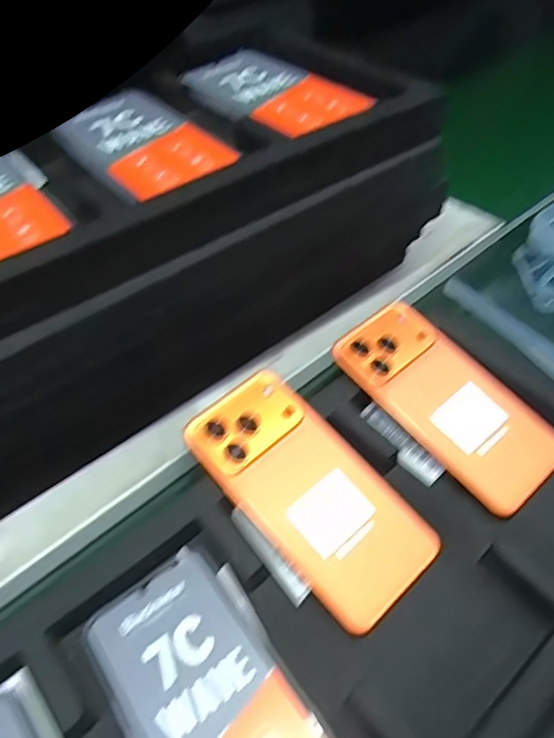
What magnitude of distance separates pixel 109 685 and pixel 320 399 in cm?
21.4

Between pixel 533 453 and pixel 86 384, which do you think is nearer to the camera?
pixel 533 453

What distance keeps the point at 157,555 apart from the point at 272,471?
3.34 inches

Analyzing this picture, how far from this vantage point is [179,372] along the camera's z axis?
45.6 centimetres

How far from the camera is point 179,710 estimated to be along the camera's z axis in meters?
0.284

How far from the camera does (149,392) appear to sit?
451mm

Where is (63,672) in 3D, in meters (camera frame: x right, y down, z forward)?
(-0.113, 0.160, 0.293)

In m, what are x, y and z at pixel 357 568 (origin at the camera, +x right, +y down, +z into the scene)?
(0.047, 0.117, 0.325)

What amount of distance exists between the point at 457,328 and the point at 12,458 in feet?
1.112

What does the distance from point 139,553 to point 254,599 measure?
74 millimetres

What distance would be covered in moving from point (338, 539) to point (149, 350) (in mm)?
215

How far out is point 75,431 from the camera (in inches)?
16.72

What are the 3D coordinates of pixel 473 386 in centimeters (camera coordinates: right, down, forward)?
(14.0, 1.2, 39.5)

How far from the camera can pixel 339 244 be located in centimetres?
41.4

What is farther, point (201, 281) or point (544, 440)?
point (201, 281)

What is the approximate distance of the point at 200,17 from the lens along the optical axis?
122.6 centimetres

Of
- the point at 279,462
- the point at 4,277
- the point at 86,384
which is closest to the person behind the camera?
the point at 4,277

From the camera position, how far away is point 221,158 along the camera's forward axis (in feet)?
1.178

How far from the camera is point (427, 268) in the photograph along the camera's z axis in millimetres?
493

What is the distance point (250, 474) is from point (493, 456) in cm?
16.1

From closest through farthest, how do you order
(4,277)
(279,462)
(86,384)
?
1. (4,277)
2. (279,462)
3. (86,384)

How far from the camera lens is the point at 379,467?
37.7 centimetres

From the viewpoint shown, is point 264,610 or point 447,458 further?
point 447,458
